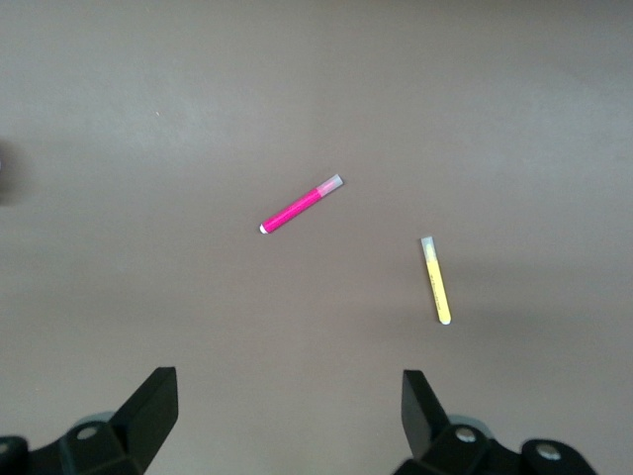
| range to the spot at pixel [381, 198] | 0.546 metres. |
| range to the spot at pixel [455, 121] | 0.529 metres. |
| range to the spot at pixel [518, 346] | 0.577 metres. |
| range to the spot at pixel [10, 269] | 0.570 metres. |
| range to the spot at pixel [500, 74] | 0.519 metres. |
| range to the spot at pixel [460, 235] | 0.553 metres. |
